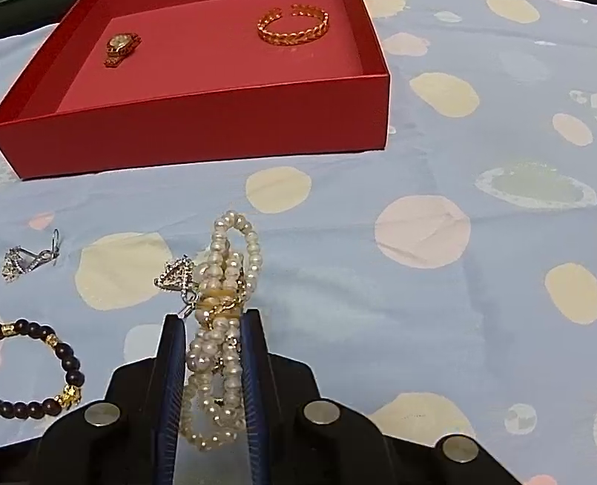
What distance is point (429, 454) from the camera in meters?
0.075

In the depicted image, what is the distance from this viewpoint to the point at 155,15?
15.31 inches

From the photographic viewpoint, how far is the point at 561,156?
0.785 feet

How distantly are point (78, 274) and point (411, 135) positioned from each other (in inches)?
7.93

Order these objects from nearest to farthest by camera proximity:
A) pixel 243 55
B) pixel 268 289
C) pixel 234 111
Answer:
1. pixel 268 289
2. pixel 234 111
3. pixel 243 55

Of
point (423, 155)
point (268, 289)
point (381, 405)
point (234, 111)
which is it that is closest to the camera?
point (381, 405)

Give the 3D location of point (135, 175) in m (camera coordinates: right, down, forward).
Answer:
(-0.096, -0.040, 0.257)

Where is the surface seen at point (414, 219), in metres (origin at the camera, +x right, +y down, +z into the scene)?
(0.058, -0.010, 0.223)

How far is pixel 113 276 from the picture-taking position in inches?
8.45

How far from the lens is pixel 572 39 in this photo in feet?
1.035

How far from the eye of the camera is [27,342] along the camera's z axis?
7.56 inches

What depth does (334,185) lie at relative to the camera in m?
0.240

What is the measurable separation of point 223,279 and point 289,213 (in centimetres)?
9.7

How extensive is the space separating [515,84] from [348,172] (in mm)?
151

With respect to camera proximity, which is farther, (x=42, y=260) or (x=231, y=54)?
(x=231, y=54)

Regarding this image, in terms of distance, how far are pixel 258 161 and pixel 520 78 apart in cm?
20.0

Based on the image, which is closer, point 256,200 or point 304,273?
point 304,273

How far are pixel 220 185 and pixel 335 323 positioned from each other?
0.103 metres

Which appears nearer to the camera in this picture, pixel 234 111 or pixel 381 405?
pixel 381 405

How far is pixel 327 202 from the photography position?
9.17 inches

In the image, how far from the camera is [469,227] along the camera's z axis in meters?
0.217

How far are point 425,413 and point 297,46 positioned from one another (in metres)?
0.273

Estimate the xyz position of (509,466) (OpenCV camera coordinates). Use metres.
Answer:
(0.085, 0.086, 0.149)
